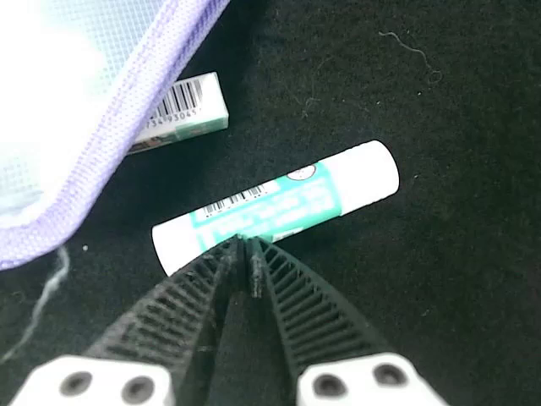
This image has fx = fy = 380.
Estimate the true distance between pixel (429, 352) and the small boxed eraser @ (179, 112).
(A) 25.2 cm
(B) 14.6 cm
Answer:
(B)
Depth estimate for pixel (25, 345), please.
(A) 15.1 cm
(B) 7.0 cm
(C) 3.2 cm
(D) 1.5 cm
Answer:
(A)
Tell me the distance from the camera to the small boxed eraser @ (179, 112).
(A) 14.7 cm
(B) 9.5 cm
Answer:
(A)
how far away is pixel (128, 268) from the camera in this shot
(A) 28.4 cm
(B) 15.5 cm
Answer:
(B)
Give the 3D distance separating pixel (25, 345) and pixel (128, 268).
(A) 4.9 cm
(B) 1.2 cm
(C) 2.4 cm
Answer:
(A)
